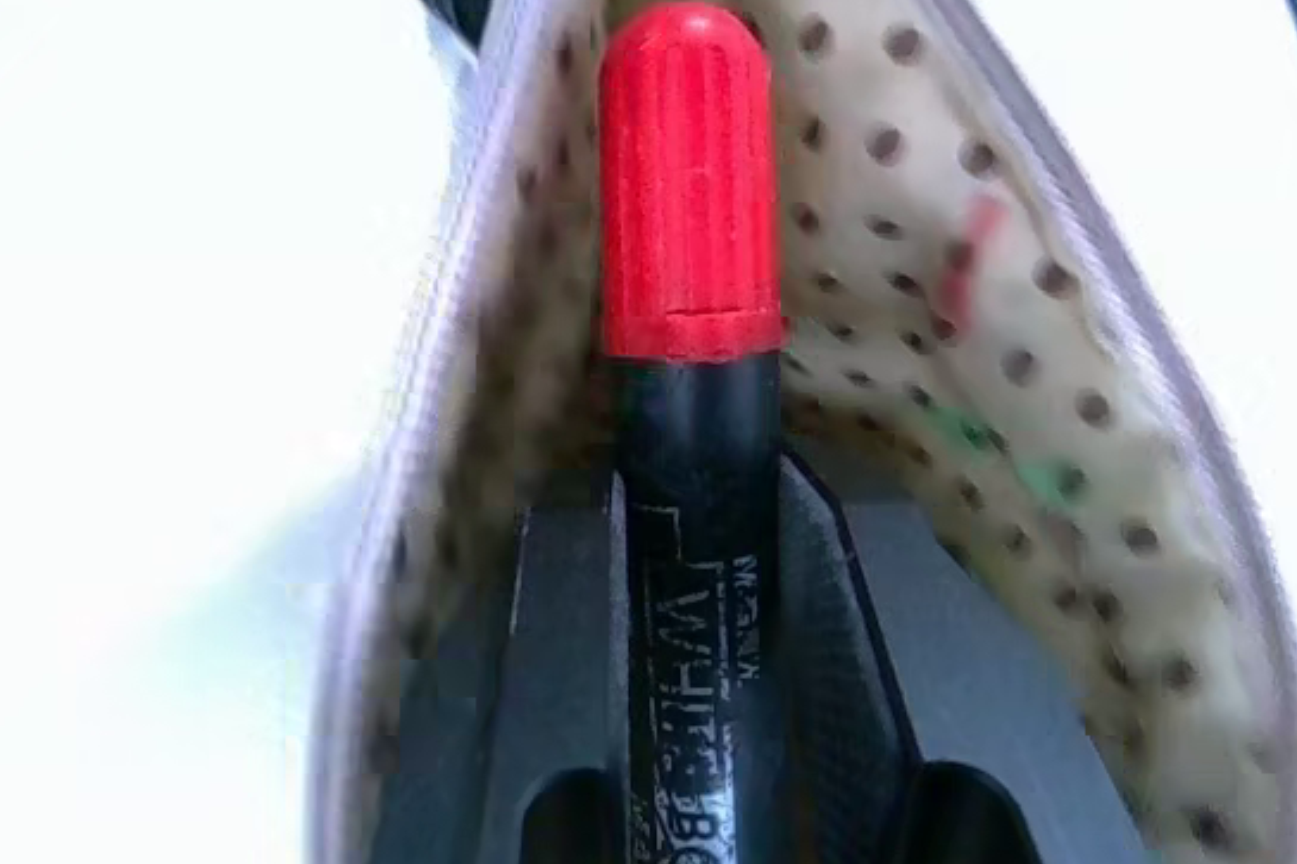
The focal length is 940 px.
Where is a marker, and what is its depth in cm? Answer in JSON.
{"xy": [691, 177], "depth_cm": 8.6}
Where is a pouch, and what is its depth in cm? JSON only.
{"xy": [981, 343], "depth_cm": 9.8}
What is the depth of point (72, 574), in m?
0.152
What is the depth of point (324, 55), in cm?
19.9
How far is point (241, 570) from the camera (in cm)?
16.2
